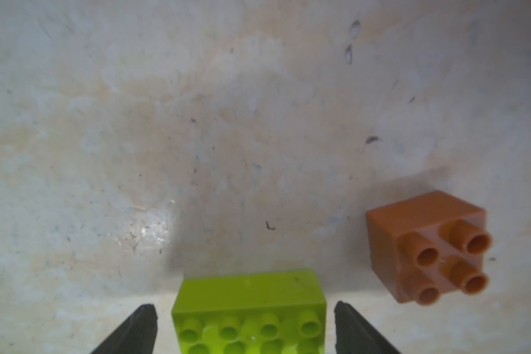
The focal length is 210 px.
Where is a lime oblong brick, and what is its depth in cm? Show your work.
Position in the image: (249, 314)
Edges: (172, 317), (325, 317)
Size in pixels = 325 - 172 = 153 px
Physical size ~ 6.2 cm
Depth = focal length * physical size / size in pixels = 210 * 6.2 / 153 = 8.5 cm
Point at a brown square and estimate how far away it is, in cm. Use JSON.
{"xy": [424, 241], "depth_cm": 7.5}
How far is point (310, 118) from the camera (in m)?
0.079
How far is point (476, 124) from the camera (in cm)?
7.9
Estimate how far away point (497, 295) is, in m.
0.104
